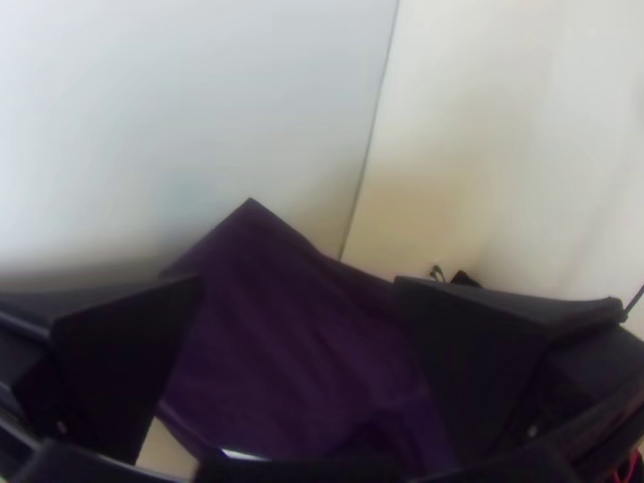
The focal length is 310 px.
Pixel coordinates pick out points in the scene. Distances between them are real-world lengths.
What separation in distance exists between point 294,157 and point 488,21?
2.152 ft

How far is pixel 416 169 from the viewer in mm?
739

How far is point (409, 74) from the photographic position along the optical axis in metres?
0.568

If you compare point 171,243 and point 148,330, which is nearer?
point 148,330

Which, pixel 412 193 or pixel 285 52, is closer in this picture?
pixel 285 52

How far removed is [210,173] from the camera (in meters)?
0.530

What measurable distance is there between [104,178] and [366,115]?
54.2cm

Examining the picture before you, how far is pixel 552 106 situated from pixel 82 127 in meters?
1.342

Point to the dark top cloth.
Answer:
(291, 357)

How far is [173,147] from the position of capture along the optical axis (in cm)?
46.0

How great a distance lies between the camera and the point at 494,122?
2.772 feet

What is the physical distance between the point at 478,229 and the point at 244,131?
95.8 centimetres

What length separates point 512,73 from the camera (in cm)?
75.5

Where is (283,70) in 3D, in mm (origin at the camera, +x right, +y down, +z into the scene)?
(-64, -293, 467)

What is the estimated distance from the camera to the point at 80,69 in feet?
0.953

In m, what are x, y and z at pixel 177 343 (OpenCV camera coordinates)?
(-0.043, 0.032, 0.083)

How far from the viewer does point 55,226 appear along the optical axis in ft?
1.361
